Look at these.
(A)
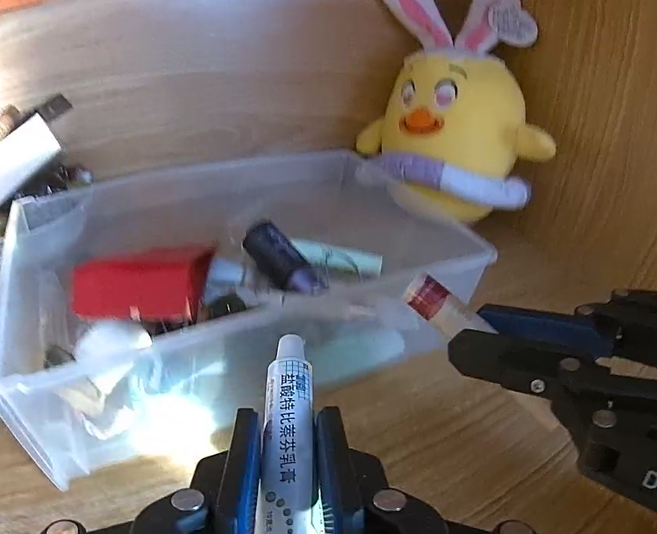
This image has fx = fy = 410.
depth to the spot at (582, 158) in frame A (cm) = 34.4
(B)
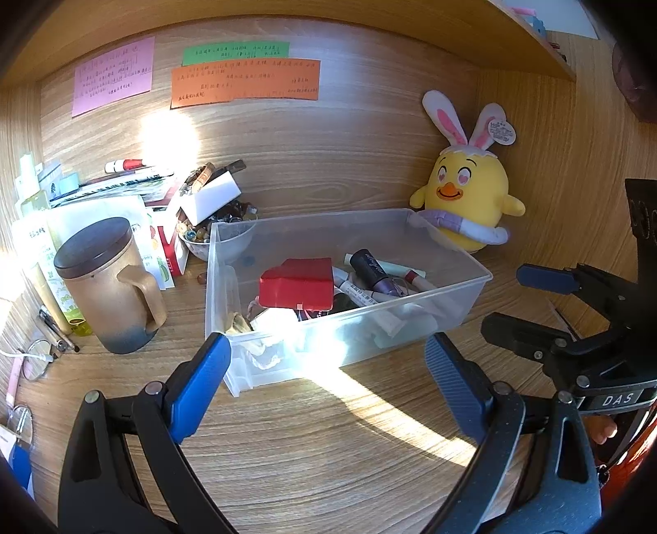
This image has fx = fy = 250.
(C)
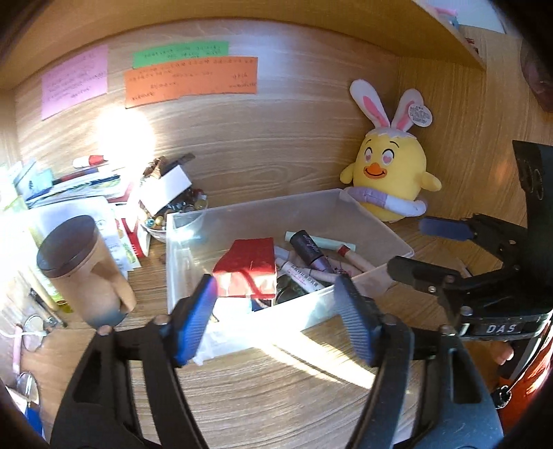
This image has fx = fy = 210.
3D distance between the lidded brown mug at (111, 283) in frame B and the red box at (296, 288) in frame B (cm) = 15.6
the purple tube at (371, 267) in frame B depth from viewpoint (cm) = 26.8
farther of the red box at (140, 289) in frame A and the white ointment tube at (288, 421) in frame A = red box
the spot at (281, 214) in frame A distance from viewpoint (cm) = 32.9
